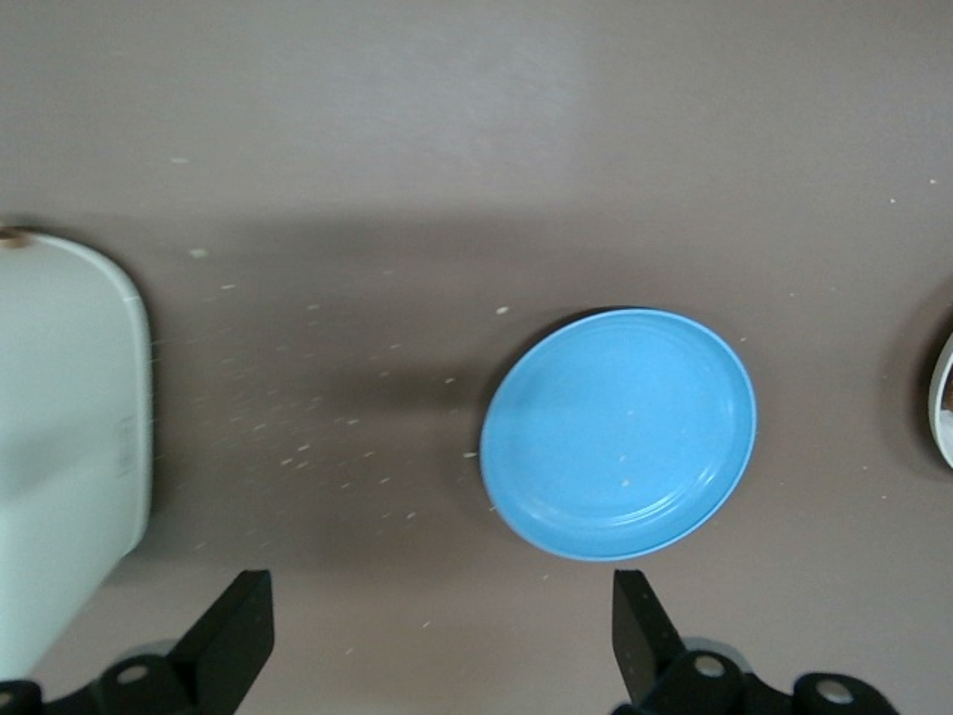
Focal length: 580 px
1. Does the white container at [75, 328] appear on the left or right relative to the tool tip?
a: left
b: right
a
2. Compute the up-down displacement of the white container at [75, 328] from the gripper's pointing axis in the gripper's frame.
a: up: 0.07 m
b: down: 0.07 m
a
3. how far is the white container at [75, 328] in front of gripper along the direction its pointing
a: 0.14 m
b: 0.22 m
a
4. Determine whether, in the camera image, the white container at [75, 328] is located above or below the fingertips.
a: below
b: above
b
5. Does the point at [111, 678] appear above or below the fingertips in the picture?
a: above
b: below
b
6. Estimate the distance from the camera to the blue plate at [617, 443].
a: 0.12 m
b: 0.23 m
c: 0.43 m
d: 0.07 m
c
